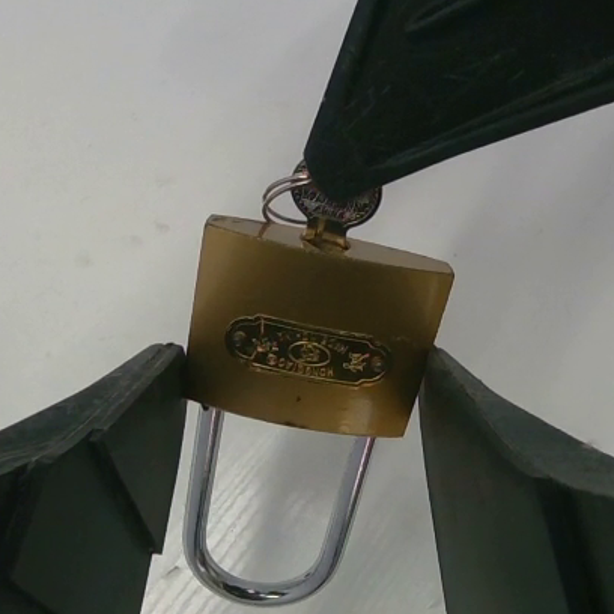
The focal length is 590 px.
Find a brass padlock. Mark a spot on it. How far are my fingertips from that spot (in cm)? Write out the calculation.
Where the fingertips would meet: pixel (302, 354), depth: about 15.0 cm
Brass padlock: pixel (316, 321), depth: about 12.8 cm
Forward = object depth - fingertip depth = 12.8 - 15.0 = -2.2 cm
Right of the fingertips: about 0.4 cm
Down from the fingertips: about -0.9 cm
Total distance = sqrt(forward^2 + right^2 + down^2) = sqrt((-2.2)^2 + 0.4^2 + (-0.9)^2) = 2.4 cm
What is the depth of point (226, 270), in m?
0.127
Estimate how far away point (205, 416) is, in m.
0.153
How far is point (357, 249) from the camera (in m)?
0.133
